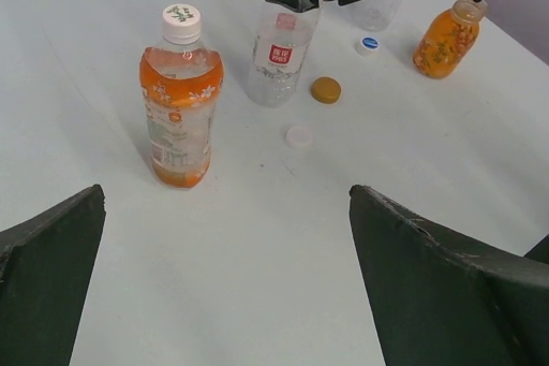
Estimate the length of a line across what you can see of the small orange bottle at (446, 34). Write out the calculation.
Actual size ≈ 6.0 cm
Endpoints: (431, 25), (470, 48)
Size in the image = √((470 − 431)² + (48 − 25)²) = 45 px
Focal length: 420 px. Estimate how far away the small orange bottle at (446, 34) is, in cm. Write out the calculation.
Distance = focal length × actual size ÷ size in the image = 420 × 6.0 ÷ 45 = 56.0 cm
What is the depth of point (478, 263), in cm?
7.9
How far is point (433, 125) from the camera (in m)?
0.575
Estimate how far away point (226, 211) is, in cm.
46.8
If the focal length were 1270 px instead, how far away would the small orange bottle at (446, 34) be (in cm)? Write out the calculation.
Distance = focal length × actual size ÷ size in the image = 1270 × 6.0 ÷ 45 = 169.3 cm
